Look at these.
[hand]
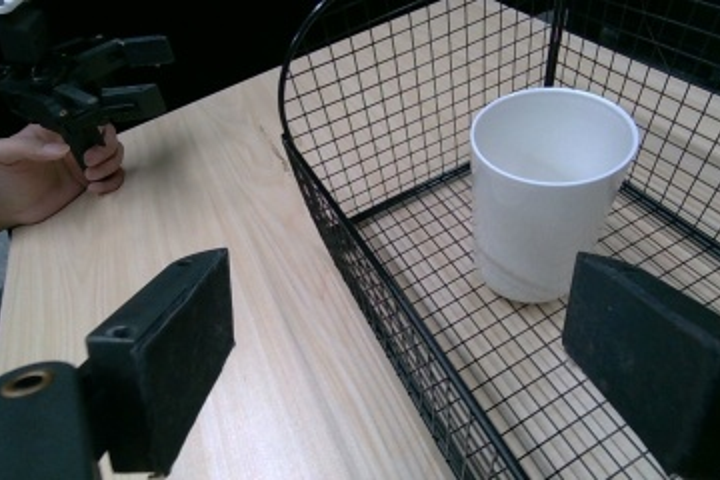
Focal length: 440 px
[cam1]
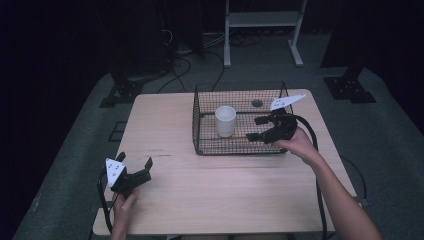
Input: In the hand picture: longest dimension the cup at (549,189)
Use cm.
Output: 11 cm.
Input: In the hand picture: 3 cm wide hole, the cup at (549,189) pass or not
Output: No.
